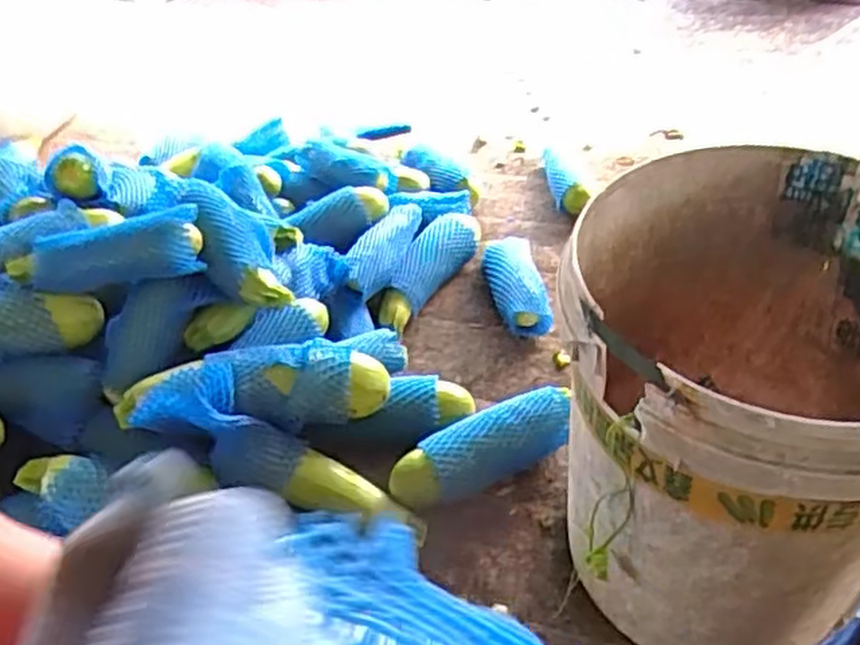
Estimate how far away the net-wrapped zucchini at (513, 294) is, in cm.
105.2
